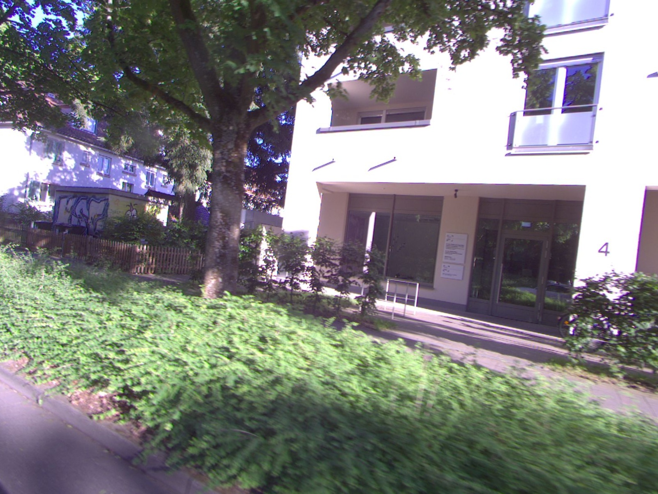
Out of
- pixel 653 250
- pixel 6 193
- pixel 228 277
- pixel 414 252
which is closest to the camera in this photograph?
pixel 228 277

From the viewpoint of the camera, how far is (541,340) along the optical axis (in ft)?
29.6

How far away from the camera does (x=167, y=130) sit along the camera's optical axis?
18.4ft

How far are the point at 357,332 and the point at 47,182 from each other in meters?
27.9

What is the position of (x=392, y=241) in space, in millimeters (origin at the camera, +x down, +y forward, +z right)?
(-226, 18009, 2818)

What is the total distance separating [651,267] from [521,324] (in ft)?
11.4

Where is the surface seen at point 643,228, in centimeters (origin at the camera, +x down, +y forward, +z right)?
(-47, 1093, 839)

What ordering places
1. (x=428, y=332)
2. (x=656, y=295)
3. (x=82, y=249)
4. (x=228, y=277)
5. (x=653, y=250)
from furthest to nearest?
1. (x=82, y=249)
2. (x=653, y=250)
3. (x=428, y=332)
4. (x=656, y=295)
5. (x=228, y=277)

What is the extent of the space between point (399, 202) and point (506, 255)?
398 cm

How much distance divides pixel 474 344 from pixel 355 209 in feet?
28.8

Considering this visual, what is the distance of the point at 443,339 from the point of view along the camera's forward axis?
7.64 metres

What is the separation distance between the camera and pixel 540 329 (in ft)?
36.5

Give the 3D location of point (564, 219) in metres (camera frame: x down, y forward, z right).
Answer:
(-0.76, 11.99, 6.90)

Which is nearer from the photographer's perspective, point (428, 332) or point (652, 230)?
point (428, 332)

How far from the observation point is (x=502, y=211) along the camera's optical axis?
12.9 m

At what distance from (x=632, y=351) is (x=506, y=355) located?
1745 millimetres

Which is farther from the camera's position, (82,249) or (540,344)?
(82,249)

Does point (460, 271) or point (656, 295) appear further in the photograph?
point (460, 271)

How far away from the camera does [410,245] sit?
17.6m

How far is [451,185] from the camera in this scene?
11610 mm

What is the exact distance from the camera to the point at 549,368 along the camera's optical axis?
6.30 m

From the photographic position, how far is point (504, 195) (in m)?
12.4

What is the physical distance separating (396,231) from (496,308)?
6272mm
